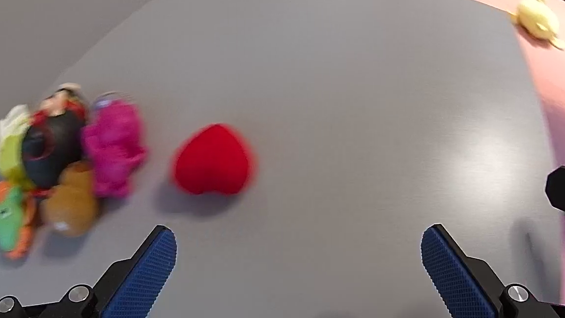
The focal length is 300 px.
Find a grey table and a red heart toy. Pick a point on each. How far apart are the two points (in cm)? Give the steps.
Grey table: pixel (324, 84), depth ≈ 22.8 cm
Red heart toy: pixel (213, 166), depth ≈ 15.8 cm
Difference in the image plane ≈ 8.8 cm
Depth difference = 22.8 - 15.8 = 7.0 cm
Total distance = sqrt(difference in the image plane^2 + depth difference^2) = sqrt(8.8^2 + 7.0^2) = 11.2 cm
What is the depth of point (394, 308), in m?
0.13
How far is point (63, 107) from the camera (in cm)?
15.7
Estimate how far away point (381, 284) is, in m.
0.14
